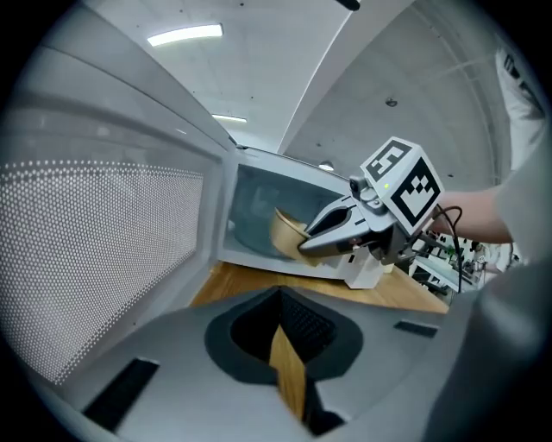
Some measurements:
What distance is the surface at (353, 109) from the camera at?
2.241 m
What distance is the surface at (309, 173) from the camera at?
0.230 m
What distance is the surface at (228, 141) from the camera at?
0.160 m
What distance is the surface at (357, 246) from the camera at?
0.145 m
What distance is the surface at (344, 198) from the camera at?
0.189 m
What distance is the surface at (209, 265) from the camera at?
0.215 m
